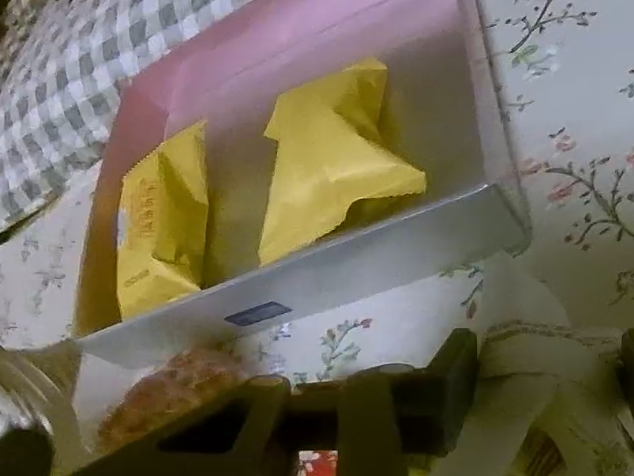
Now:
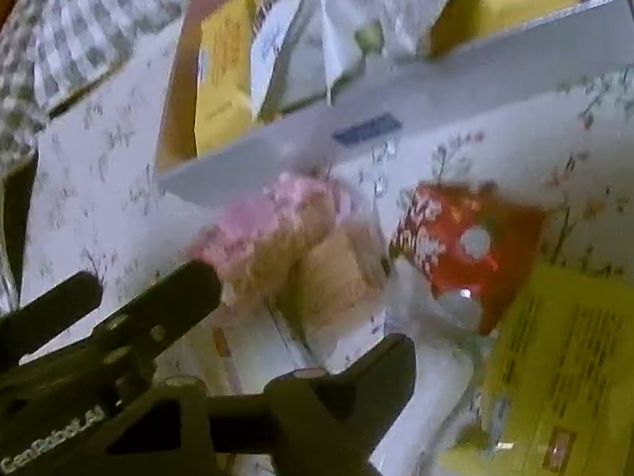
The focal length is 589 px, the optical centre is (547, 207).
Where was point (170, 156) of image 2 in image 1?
[87, 319]
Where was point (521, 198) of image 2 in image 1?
hidden
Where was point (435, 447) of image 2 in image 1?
out of view
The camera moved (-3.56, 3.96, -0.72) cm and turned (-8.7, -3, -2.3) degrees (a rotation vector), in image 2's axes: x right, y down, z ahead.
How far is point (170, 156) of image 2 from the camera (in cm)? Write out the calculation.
Match in image 1: (87, 319)
Lens distortion: too large to triangulate
Depth by eye ≈ 26.5 cm
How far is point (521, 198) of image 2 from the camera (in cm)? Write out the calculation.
Match in image 1: hidden, so can't triangulate
Depth by eye ≈ 23.6 cm
